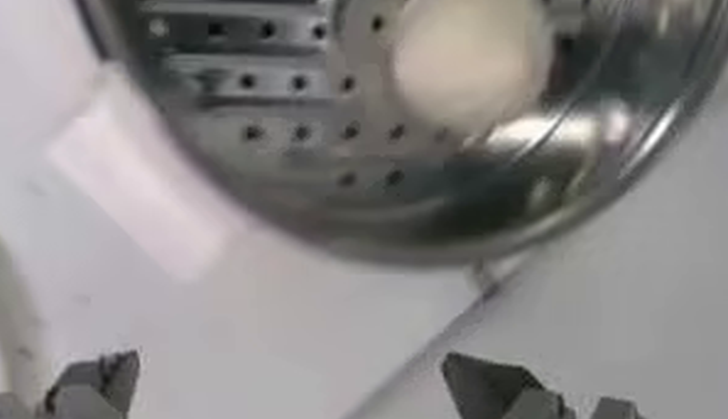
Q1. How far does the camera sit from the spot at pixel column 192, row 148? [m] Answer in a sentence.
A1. The depth of the spot at pixel column 192, row 148 is 0.289m.

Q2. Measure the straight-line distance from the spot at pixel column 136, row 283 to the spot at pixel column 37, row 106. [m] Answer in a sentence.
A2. The spot at pixel column 37, row 106 lies at a distance from the spot at pixel column 136, row 283 of about 0.128m.

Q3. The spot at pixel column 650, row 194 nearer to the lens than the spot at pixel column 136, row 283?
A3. No.

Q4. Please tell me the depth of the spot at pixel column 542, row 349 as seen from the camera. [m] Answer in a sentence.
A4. The distance between the lens and the spot at pixel column 542, row 349 is 0.634m.

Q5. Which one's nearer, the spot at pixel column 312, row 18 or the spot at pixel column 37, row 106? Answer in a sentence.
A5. In the depth comparison of the spot at pixel column 312, row 18 and the spot at pixel column 37, row 106, the closer one is the spot at pixel column 312, row 18.

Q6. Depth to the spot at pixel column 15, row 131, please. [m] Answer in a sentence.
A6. The picture puts the spot at pixel column 15, row 131 at a depth of 0.452m.

